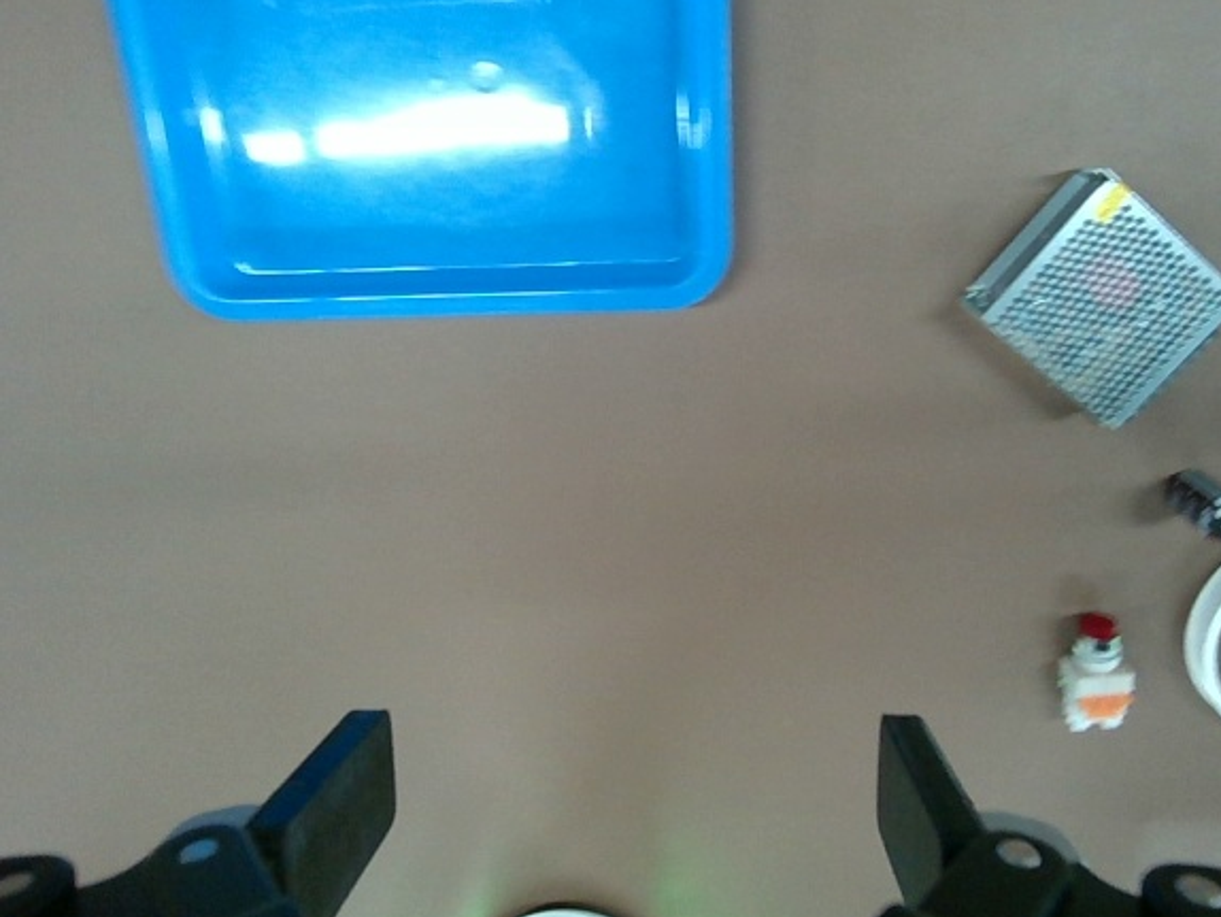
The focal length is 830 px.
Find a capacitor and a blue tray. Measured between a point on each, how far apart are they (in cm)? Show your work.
Capacitor: at (1198, 496), depth ≈ 49.9 cm
Blue tray: at (398, 120), depth ≈ 47.8 cm
Offset in the image plane ≈ 52.9 cm
Depth offset = 49.9 − 47.8 = 2.1 cm
Total distance = √(offset in the image plane² + depth offset²) = √(52.9² + 2.1²) = 52.9 cm
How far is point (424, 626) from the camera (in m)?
0.588
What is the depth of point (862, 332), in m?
0.509
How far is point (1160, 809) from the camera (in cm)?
61.8
